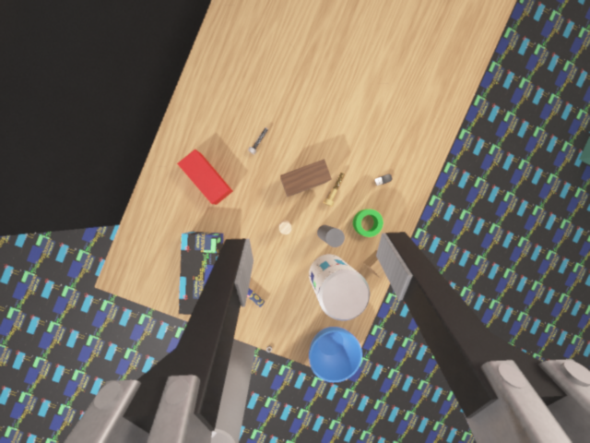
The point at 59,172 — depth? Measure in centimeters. 47.3 centimeters
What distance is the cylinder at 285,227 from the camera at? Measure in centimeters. 34.2 centimeters
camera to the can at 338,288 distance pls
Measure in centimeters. 29.1 centimeters
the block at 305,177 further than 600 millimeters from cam No
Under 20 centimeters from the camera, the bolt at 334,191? No
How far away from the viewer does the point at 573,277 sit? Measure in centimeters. 131.7 centimeters
